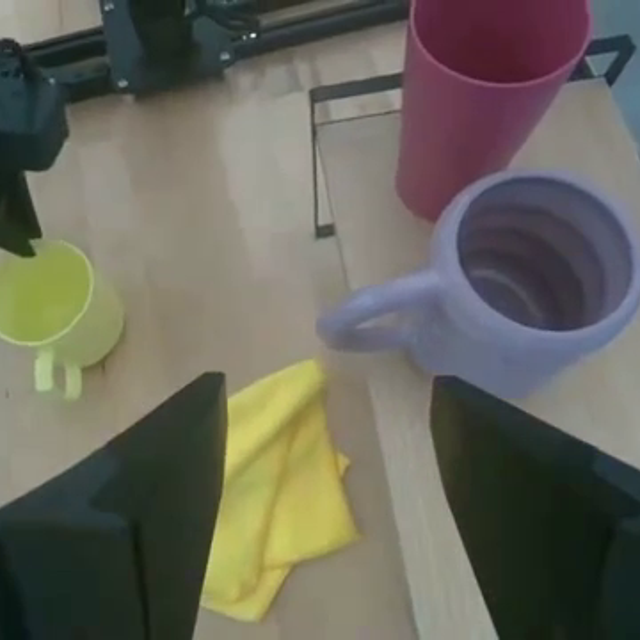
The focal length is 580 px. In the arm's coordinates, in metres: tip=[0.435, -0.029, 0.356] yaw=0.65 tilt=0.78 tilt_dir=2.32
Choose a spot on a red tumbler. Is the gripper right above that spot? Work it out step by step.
Red tumbler: pixel (482, 98)
Spot straight below the gripper: (333, 538)
Offset right in the picture ≈ 0.071 m
Offset up in the picture ≈ 0.158 m
Picture right, in the arm's axes = (cos(yaw), sin(yaw)) = (cos(0.65), sin(0.65)) = (0.796, 0.605)
Picture up, in the arm's axes = (-sin(yaw), cos(yaw)) = (-0.605, 0.796)
Move = offset right × picture right + offset up × picture up = 0.071 × (0.796, 0.605) + 0.158 × (-0.605, 0.796) = (-0.039, 0.169) m
Goal = tip + move = (0.435, -0.029) + (-0.039, 0.169) = (0.396, 0.140) m
Length of the move = √((-0.039)² + 0.169²) = 0.173 m
Lined up (within 0.02 m)? 0.173 ≥ 0.02, so no
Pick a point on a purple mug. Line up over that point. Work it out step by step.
Purple mug: pixel (528, 283)
Spot straight below the gripper: (333, 538)
Offset right in the picture ≈ 0.104 m
Offset up in the picture ≈ 0.107 m
Picture right, in the arm's axes = (cos(yaw), sin(yaw)) = (cos(0.65), sin(0.65)) = (0.796, 0.605)
Picture up, in the arm's axes = (-sin(yaw), cos(yaw)) = (-0.605, 0.796)
Move = offset right × picture right + offset up × picture up = 0.104 × (0.796, 0.605) + 0.107 × (-0.605, 0.796) = (0.018, 0.148) m
Goal = tip + move = (0.435, -0.029) + (0.018, 0.148) = (0.453, 0.119) m
Length of the move = √(0.018² + 0.148²) = 0.149 m
Already lined up (within 0.02 m)? 0.149 ≥ 0.02, so no
